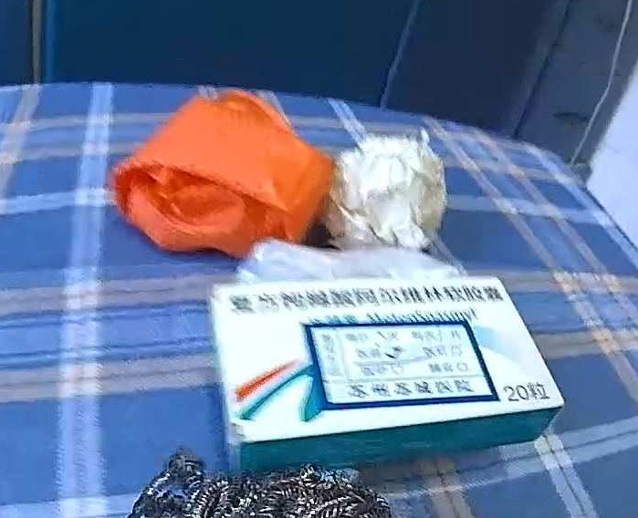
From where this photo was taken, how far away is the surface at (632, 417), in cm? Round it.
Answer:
Around 20cm
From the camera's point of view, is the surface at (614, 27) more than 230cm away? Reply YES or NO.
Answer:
NO
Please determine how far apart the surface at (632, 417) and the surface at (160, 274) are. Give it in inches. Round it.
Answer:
Around 8in
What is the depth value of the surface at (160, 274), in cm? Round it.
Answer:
Around 20cm
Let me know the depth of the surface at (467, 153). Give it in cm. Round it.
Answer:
Around 36cm
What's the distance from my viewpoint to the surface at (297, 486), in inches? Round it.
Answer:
Around 4in
